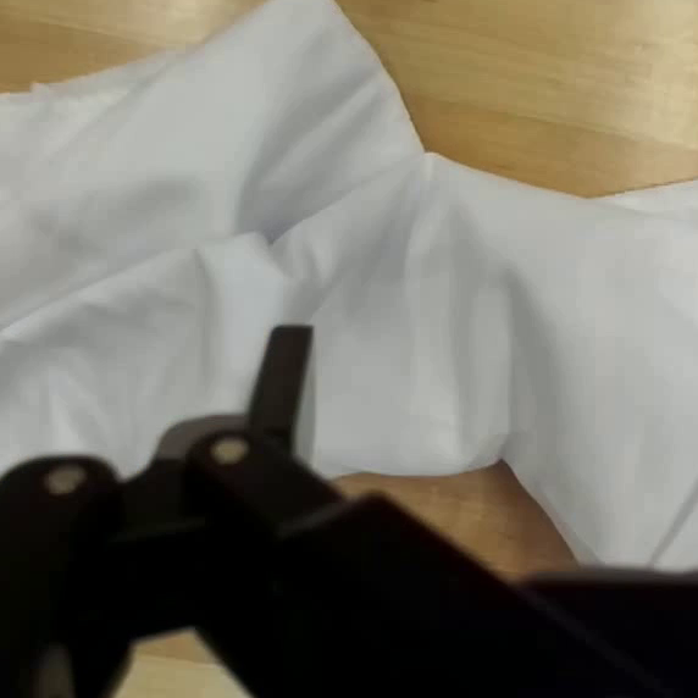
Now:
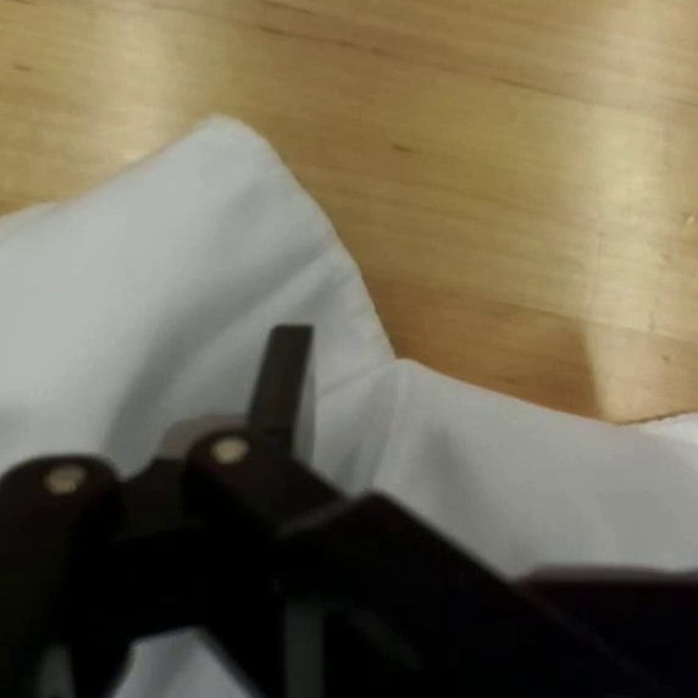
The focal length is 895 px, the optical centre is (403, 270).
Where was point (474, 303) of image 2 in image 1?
[480, 113]
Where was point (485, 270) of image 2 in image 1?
[489, 89]
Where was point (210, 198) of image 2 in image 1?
[294, 41]
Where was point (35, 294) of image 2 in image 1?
[186, 108]
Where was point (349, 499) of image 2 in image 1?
on the gripper
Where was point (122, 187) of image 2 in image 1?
[235, 34]
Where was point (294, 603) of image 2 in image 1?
on the gripper
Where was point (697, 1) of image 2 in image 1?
out of view
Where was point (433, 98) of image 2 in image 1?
out of view
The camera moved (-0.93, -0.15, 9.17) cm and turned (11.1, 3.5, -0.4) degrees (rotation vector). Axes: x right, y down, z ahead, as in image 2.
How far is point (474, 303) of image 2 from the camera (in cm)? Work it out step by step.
Same point in image 1: (480, 113)
Lens distortion: small
Corrected for the turn = (480, 113) rotated by (-11.1, -3.5, 0.4) degrees = (425, 289)
Shift in x = 425 - 474 = -49 px
Pixels from centre = 425 - 403 = 22 px
Depth = (focal length · move right - pixels from centre · move ahead) / shift = (895 · (-0.93) - 22 · 9.17) / (-49) = (-832.35 - 201.74) / (-49) = -1034.09 / (-49) = 21.1 cm
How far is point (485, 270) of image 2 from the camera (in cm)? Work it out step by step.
Same point in image 1: (489, 89)
Lens distortion: small
Corrected for the turn = (489, 89) rotated by (-11.1, -3.5, 0.4) degrees = (433, 266)
Shift in x = 433 - 485 = -52 px
Pixels from centre = 433 - 403 = 30 px
Depth = (focal length · move right - pixels from centre · move ahead) / shift = (895 · (-0.93) - 30 · 9.17) / (-52) = (-832.35 - 275.1) / (-52) = -1107.45 / (-52) = 21.3 cm
